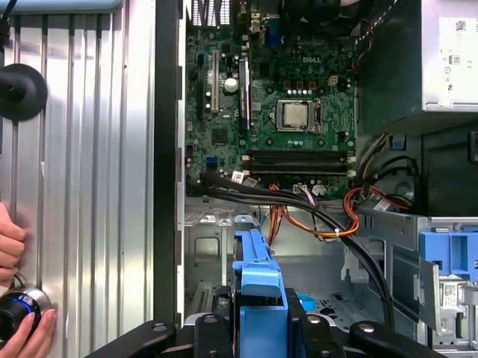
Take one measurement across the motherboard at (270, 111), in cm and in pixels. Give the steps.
Real size ~ 22.5 cm
Endpoints: (270, 184), (271, 18)
Size in the image = sqrt((271 - 270)**2 + (184 - 18)**2) = 166 px
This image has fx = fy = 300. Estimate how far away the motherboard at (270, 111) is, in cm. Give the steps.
Depth = focal length * real size / size in the image = 300 * 22.5 / 166 = 40.7 cm
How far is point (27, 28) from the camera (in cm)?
43.5
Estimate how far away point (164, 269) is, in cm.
26.5
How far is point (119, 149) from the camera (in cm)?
43.7
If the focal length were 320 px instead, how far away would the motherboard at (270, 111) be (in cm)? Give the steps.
Depth = focal length * real size / size in the image = 320 * 22.5 / 166 = 43.4 cm
